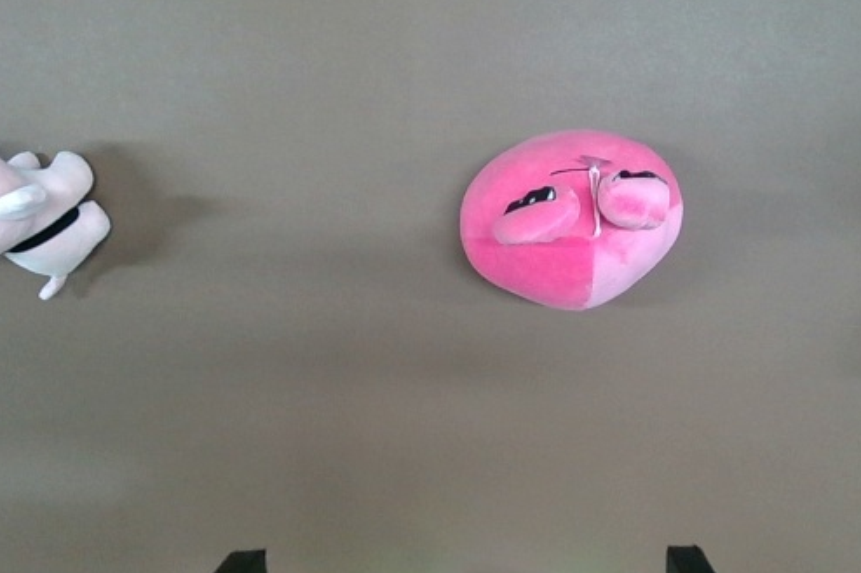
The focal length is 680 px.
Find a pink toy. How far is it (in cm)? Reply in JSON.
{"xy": [572, 213], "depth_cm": 47.1}
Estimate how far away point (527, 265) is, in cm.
53.6
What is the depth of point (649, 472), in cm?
72.3
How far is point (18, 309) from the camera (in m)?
0.726
